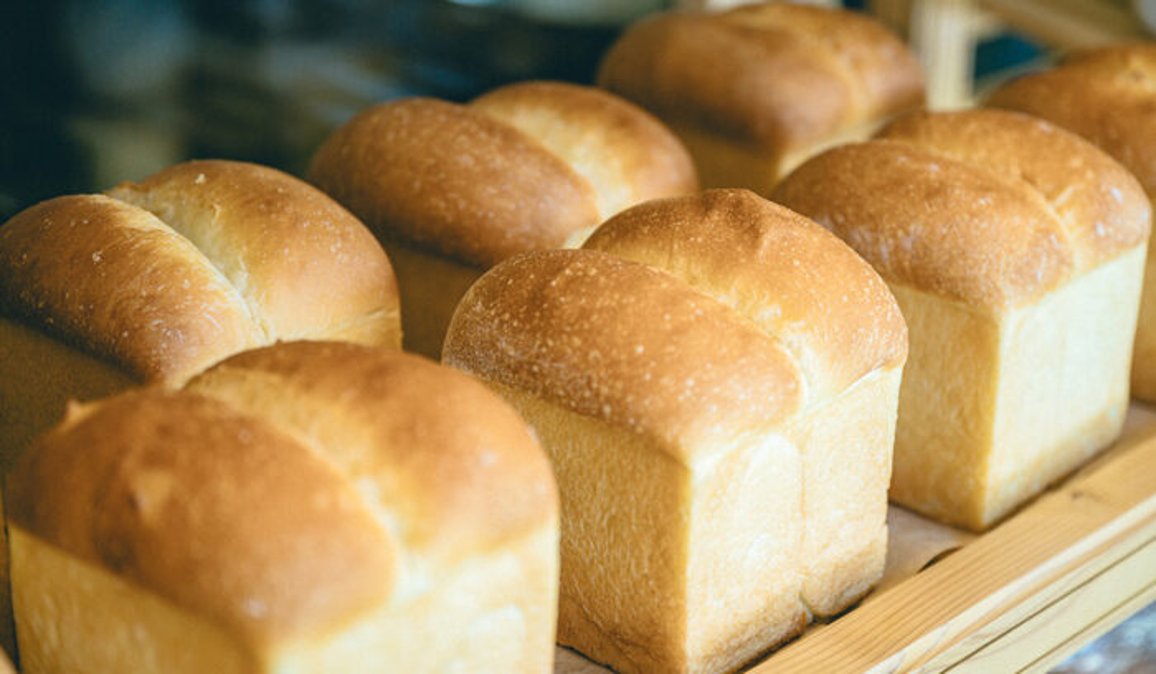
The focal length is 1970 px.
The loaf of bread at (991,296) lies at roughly 0.804m from the camera.
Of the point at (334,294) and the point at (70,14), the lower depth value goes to the point at (334,294).
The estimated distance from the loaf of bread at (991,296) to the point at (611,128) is 0.217m.
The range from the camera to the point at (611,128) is 0.934m.
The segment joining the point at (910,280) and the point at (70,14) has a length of 0.465m.
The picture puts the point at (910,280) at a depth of 0.823m.
